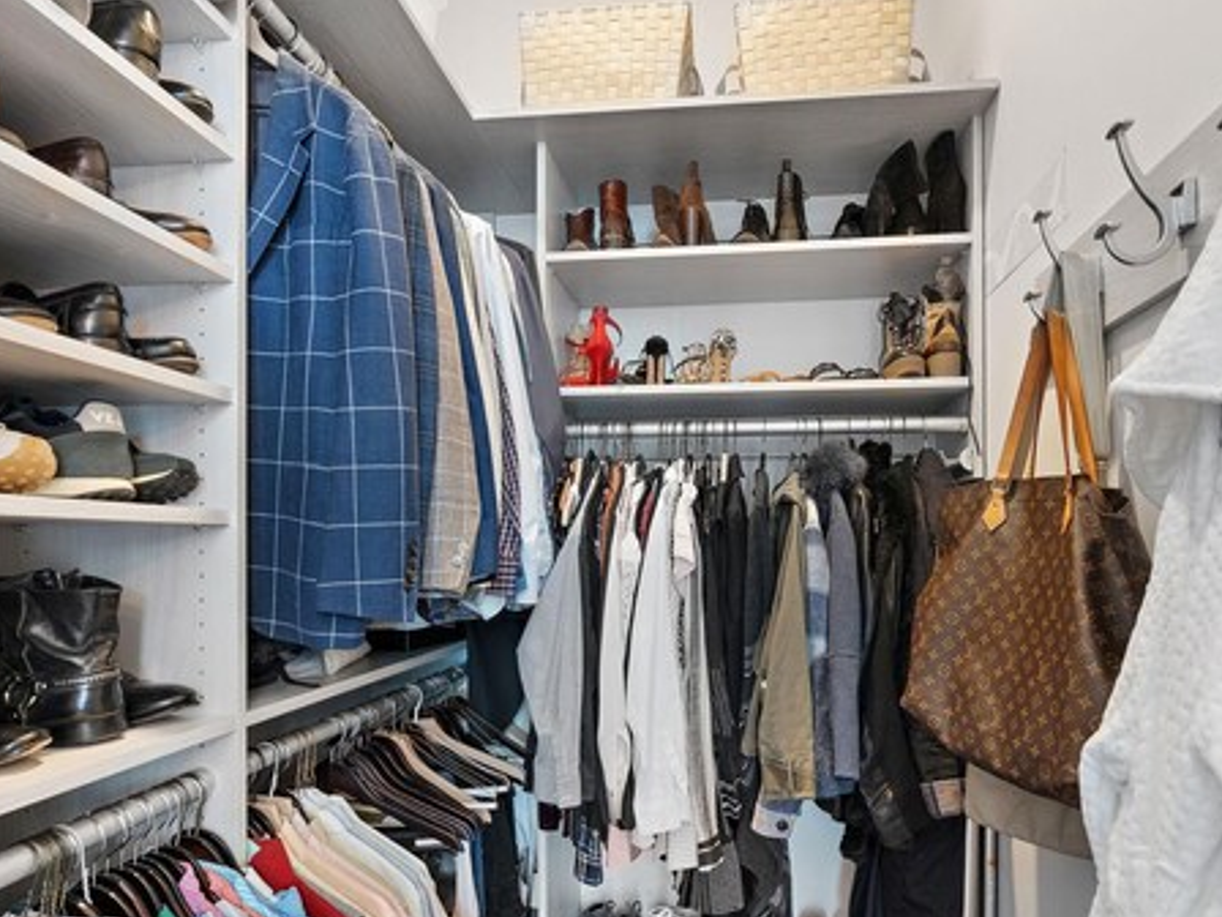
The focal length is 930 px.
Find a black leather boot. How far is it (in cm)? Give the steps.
Location: (47, 656)
Edges: (12, 577), (85, 743)
Size in pixels = sqrt((85 - 12)^2 + (743 - 577)^2) = 181 px
Physical size ≈ 21.2 cm
Depth = focal length * physical size / size in pixels = 930 * 21.2 / 181 = 108.9 cm
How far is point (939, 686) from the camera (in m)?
1.255
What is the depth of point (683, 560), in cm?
185.8
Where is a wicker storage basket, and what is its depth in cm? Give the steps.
Location: (825, 42)
Edges: (740, 53), (912, 31)
Size in pixels = sqrt((912 - 740)^2 + (53 - 31)^2) = 173 px
Physical size ≈ 37.5 cm
Depth = focal length * physical size / size in pixels = 930 * 37.5 / 173 = 201.6 cm
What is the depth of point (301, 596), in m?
1.293
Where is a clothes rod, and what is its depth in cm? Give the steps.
Location: (767, 427)
Edges: (568, 429), (966, 427)
Size in pixels = sqrt((966 - 568)^2 + (429 - 427)^2) = 398 px
Physical size ≈ 95.6 cm
Depth = focal length * physical size / size in pixels = 930 * 95.6 / 398 = 223.4 cm
